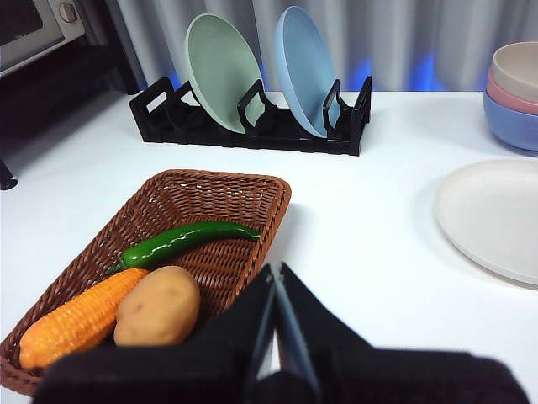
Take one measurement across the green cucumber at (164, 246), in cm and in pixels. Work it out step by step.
Actual size ≈ 14.5 cm
Endpoints: (118, 259), (245, 226)
Size in pixels = √((245 - 118)² + (259 - 226)²) = 131 px
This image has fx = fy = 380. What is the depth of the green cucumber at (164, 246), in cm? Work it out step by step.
Distance from the camera = focal length · actual size / size in pixels = 380 · 14.5 / 131 = 42.1 cm
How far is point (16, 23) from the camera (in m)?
0.720
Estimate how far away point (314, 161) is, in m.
0.607
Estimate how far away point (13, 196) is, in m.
0.635
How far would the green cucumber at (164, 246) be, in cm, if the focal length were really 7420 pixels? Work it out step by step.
Distance from the camera = focal length · actual size / size in pixels = 7420 · 14.5 / 131 = 821.3 cm
